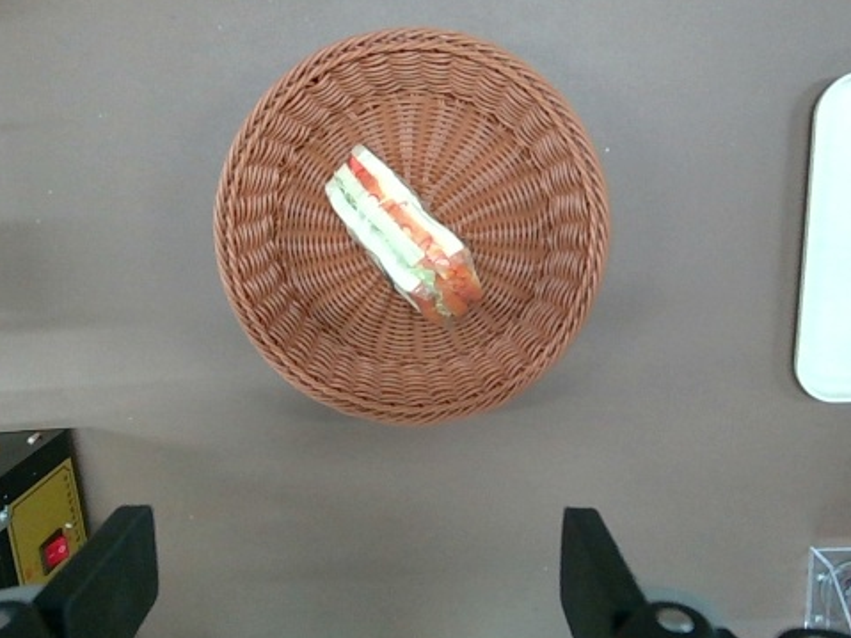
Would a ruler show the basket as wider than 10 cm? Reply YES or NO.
YES.
